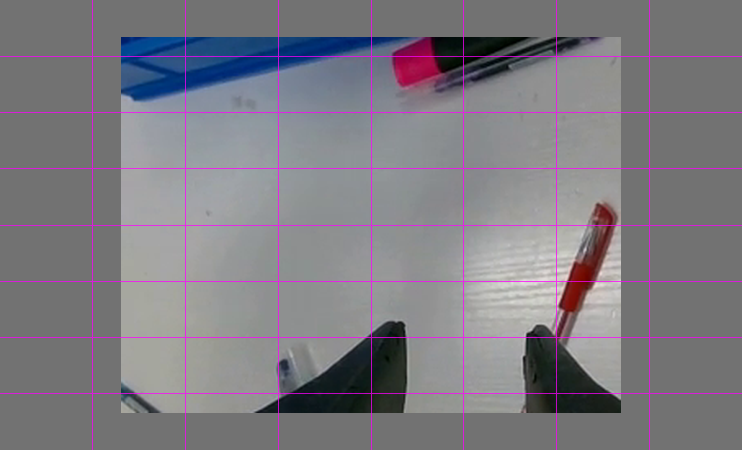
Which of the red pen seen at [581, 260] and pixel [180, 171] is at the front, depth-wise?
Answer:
Going with the red pen seen at [581, 260].
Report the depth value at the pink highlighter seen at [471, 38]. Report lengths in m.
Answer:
Roughly 0.403 m from the viewpoint.
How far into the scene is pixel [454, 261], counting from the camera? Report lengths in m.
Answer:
Depth: 0.418 m.
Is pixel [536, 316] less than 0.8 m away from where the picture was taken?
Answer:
yes
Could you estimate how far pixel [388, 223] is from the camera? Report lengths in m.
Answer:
Its depth is about 0.451 m.
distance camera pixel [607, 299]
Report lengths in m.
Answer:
Roughly 0.354 m from the viewpoint.
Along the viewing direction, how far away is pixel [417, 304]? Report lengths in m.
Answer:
I'd say 0.433 m.
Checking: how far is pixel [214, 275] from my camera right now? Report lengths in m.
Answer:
Maybe 0.553 m.
